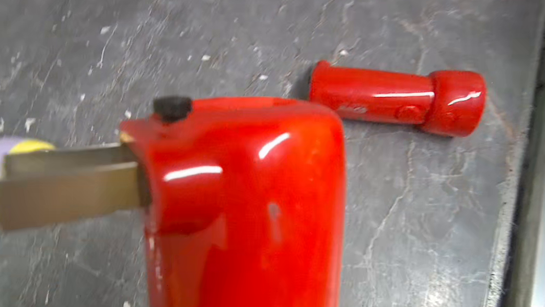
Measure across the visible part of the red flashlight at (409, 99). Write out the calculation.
Real span ≈ 12.1 cm
Opposite edges: (310, 92), (484, 105)
Apparent span = √((484 - 310)² + (105 - 92)²) = 174 px
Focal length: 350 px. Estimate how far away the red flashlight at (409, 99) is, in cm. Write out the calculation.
Distance = focal length · real span / apparent span = 350 · 12.1 / 174 = 24.3 cm
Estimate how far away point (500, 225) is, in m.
0.25
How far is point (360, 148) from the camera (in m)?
0.28
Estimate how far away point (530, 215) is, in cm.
24.9
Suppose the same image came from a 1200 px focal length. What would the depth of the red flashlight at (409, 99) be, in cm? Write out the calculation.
Distance = focal length · real span / apparent span = 1200 · 12.1 / 174 = 83.4 cm
